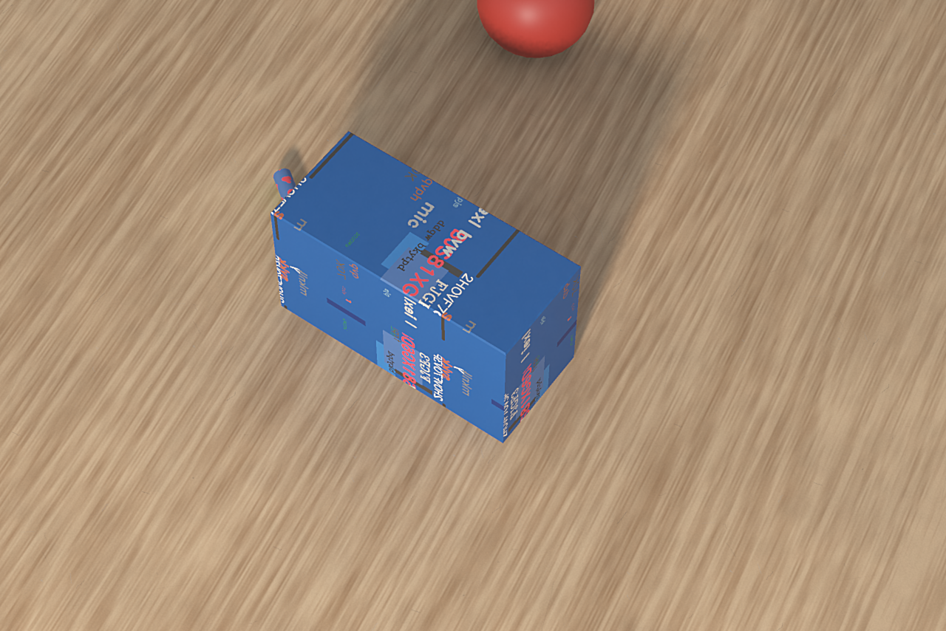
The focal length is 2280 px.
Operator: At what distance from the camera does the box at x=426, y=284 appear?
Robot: 116.0 cm
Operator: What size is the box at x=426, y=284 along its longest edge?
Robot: 17.6 cm
